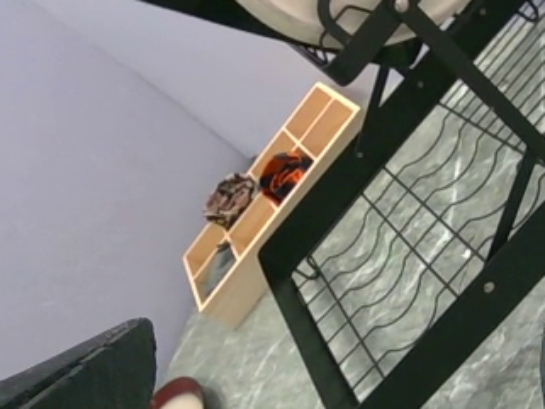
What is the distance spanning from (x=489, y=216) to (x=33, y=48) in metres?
0.706

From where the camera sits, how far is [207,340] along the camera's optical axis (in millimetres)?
883

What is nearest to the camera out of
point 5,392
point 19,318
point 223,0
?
point 5,392

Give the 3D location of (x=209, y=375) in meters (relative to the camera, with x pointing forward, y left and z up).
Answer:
(0.828, 0.076, -0.212)

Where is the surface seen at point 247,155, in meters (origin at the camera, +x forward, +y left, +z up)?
(1.150, 0.040, 0.081)

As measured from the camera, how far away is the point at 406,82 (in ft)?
2.207

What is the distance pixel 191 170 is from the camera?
1.087 m

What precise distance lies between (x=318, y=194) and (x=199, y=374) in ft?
0.993

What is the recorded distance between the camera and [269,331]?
0.771 metres

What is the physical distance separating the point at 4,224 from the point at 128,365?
0.838m

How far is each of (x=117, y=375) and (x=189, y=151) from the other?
97.4 cm

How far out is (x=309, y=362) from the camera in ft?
1.886

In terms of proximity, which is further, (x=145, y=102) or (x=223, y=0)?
(x=145, y=102)

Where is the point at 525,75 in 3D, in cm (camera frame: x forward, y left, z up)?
(64.4, -25.1, 12.9)

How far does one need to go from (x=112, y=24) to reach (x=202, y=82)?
5.68 inches

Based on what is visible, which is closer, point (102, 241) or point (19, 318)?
point (19, 318)

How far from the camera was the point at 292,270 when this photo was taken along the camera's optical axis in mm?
716

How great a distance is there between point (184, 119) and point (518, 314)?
727mm

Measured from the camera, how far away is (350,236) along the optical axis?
0.728 m

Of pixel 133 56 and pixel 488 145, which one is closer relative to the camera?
pixel 488 145

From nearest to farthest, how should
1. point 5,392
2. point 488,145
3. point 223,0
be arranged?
1. point 5,392
2. point 223,0
3. point 488,145

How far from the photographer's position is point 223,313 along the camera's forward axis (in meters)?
0.823

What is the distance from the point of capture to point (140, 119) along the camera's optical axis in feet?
3.471
